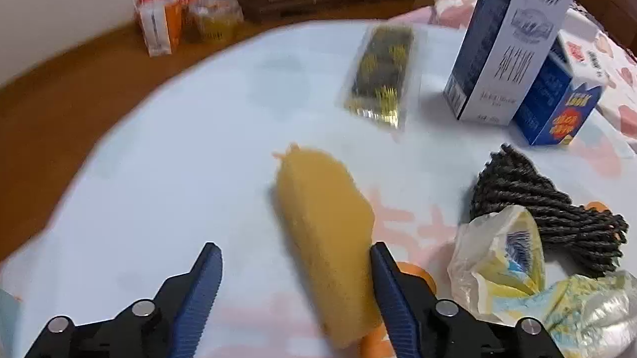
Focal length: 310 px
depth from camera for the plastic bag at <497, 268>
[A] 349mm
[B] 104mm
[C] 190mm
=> B
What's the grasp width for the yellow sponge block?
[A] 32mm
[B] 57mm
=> A
